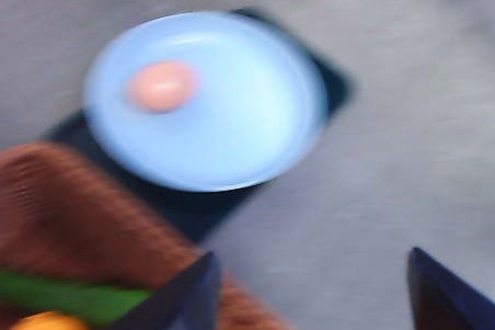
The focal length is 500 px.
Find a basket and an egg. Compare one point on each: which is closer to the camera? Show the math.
Basket: at (52, 217), depth ≈ 39.7 cm
Egg: at (164, 83), depth ≈ 47.4 cm
Depths: 39.7 < 47.4
Closer to the camera: basket
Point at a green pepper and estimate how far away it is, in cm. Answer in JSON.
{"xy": [99, 305], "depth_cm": 33.7}
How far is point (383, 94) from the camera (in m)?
0.534
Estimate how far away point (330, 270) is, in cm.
42.2
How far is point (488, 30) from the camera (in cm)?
61.8
